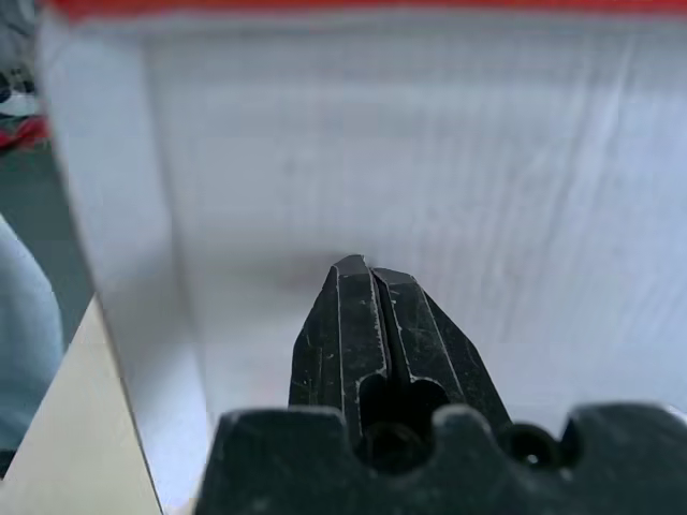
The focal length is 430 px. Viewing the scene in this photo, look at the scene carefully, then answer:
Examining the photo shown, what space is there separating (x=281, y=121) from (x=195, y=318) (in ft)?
0.189

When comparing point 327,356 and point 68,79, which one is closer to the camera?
point 327,356

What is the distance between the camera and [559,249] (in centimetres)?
10.3

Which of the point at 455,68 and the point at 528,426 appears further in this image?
the point at 455,68

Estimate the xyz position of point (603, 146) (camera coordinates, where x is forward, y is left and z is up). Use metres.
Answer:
(0.090, -0.057, 0.024)

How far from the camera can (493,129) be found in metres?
0.089

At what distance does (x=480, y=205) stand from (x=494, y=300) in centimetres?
2.9

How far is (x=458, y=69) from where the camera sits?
83 millimetres

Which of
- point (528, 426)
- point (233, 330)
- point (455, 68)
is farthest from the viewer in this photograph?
point (233, 330)

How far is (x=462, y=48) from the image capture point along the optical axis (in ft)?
0.268

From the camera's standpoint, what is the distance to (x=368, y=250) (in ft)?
0.335

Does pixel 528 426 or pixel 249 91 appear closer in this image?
pixel 528 426

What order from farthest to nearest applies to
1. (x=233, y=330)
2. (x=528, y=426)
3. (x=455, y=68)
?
(x=233, y=330) > (x=455, y=68) > (x=528, y=426)

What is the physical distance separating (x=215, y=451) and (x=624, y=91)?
9.8 centimetres

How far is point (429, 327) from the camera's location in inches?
2.82

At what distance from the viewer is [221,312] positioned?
0.371 feet

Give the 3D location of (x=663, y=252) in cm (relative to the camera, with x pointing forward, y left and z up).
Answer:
(10.3, -8.0, 0.1)

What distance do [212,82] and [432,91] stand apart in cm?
4.5

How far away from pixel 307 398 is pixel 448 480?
23mm

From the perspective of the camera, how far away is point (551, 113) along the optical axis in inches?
3.40

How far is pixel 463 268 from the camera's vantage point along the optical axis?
107 mm

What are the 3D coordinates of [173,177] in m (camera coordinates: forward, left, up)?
(0.096, 0.037, 0.018)
